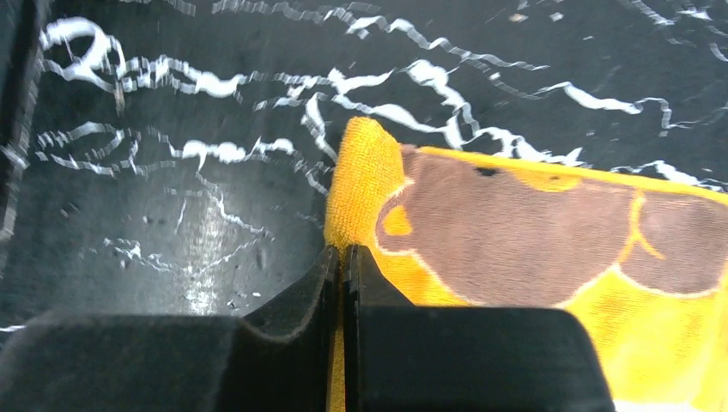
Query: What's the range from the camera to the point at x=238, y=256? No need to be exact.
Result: 0.18m
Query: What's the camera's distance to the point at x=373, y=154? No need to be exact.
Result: 0.15m
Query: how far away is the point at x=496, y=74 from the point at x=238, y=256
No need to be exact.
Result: 0.17m
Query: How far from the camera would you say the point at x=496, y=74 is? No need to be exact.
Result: 0.20m
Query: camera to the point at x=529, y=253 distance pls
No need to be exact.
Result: 0.19m
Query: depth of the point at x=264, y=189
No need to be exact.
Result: 0.18m
